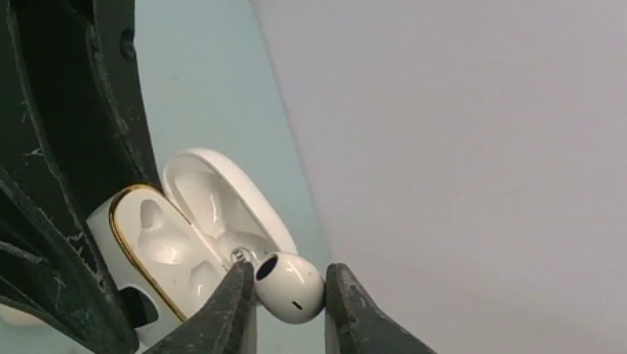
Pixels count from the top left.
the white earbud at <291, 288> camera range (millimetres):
134
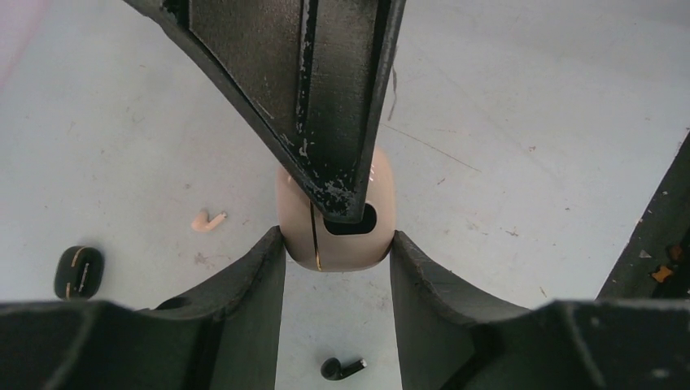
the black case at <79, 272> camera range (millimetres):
327
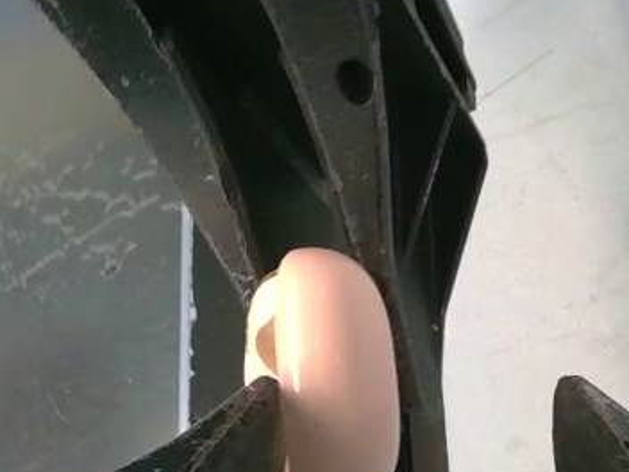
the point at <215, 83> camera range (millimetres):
186
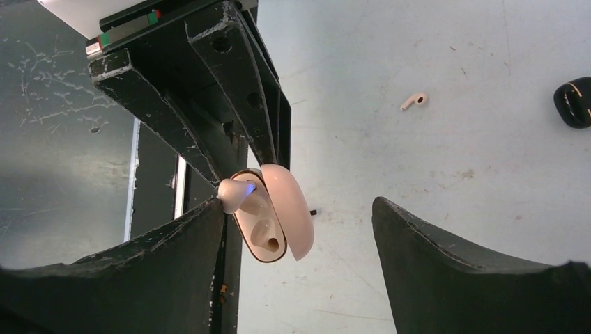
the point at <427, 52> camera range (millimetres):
363
